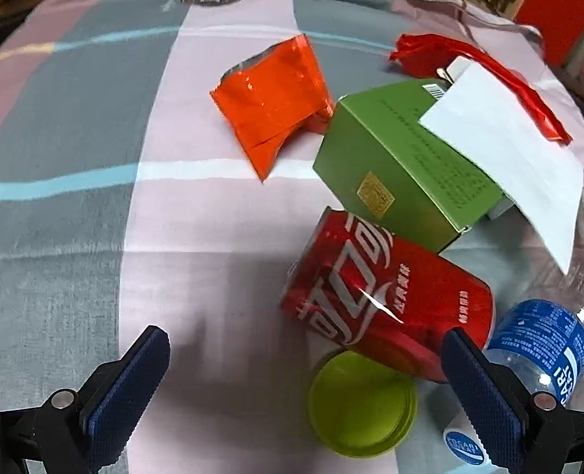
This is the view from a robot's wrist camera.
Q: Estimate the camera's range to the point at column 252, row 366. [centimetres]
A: 15.4 cm
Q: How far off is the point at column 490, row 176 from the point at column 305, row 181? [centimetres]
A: 11.6 cm
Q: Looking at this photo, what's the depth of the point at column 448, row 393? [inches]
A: 6.3 in
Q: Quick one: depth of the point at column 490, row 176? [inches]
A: 6.3 in
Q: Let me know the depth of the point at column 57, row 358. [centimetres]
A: 13.4 cm
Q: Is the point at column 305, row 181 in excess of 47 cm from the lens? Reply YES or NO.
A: NO
